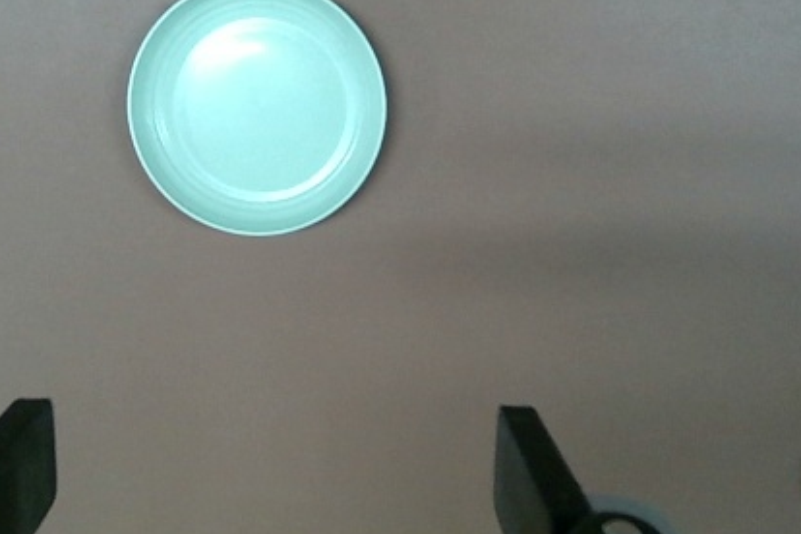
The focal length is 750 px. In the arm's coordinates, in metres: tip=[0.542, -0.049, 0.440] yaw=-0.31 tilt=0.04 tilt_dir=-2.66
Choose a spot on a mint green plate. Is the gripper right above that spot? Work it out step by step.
Mint green plate: at (256, 103)
Where the gripper would land: (327, 174)
Offset right in the image ≈ -0.056 m
Offset up in the image ≈ 0.057 m
Image right, in the arm's axes = (cos(yaw), sin(yaw)) = (cos(-0.31), sin(-0.31)) = (0.952, -0.305)
Image up, in the arm's axes = (-sin(yaw), cos(yaw)) = (0.305, 0.952)
Move = offset right · image right + offset up · image up = -0.056 · (0.952, -0.305) + 0.057 · (0.305, 0.952) = (-0.036, 0.071) m
New position = tip + move = (0.542, -0.049) + (-0.036, 0.071) = (0.506, 0.022) m
Length of the move = √((-0.036)² + 0.071²) = 0.080 m
Lined up (within 0.02 m)? 0.080 ≥ 0.02, so no
